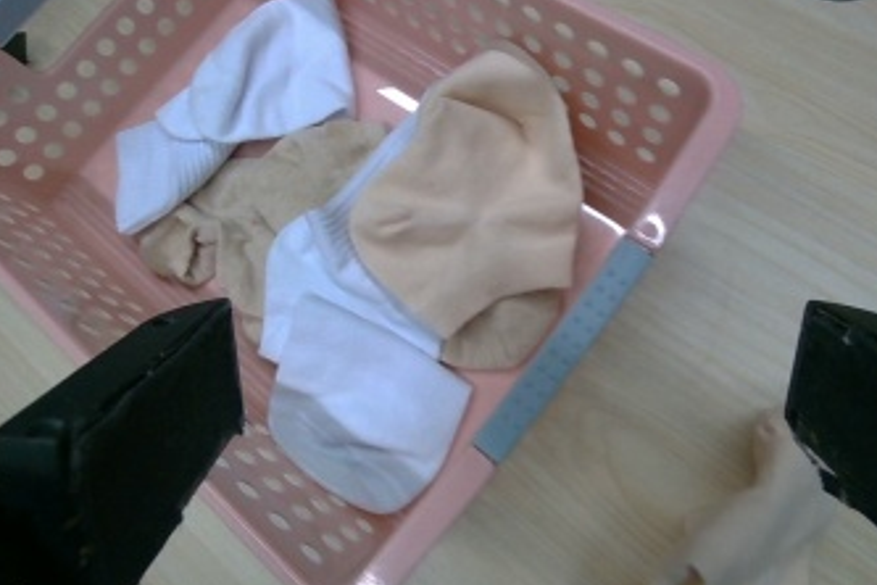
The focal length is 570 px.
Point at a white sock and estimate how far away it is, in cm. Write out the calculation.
Location: (272, 85)
Edges: (118, 163), (341, 39)
Span in pixels = sqrt((341 - 118)^2 + (163 - 39)^2) = 255 px
Physical span ≈ 13.6 cm
Depth = focal length * physical span / span in pixels = 570 * 13.6 / 255 = 30.4 cm
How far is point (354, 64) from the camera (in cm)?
30.8
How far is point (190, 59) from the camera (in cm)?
32.8
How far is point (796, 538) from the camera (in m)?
0.219
